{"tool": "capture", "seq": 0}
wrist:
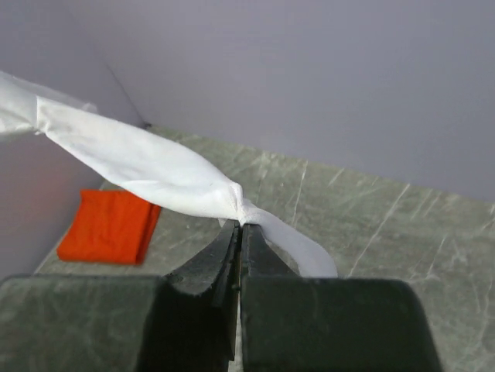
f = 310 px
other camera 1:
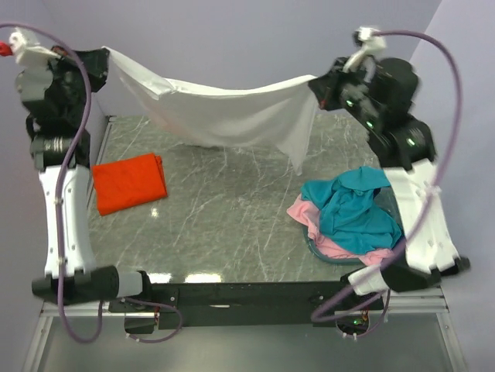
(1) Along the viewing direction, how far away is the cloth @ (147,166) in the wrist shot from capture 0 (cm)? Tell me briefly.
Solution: Roughly 19cm.
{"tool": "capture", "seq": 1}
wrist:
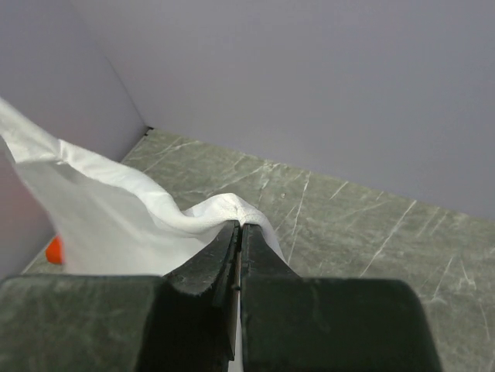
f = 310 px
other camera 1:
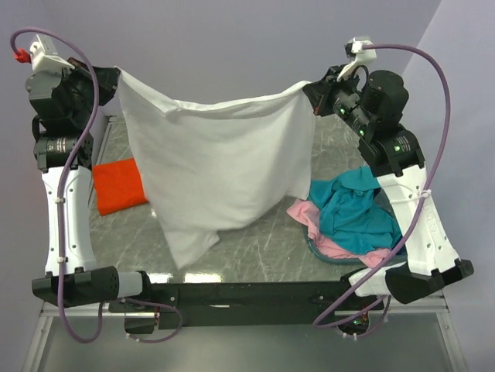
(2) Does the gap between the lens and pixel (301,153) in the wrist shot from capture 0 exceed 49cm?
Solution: yes
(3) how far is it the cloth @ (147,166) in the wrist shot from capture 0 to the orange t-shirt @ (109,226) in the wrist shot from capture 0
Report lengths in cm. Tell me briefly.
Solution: Looks like 65cm.
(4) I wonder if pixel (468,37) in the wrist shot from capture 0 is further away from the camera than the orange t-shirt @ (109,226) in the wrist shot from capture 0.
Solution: no
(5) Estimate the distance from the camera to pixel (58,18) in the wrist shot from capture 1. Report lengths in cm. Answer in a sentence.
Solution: The depth is 70cm.
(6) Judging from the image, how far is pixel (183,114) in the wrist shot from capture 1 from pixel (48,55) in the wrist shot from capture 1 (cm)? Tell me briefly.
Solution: Approximately 34cm.
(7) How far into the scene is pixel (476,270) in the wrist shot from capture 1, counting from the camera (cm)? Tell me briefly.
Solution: Estimated at 55cm.
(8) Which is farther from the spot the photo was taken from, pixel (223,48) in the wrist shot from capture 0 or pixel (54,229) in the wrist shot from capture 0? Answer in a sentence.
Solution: Pixel (54,229) in the wrist shot from capture 0 is more distant.
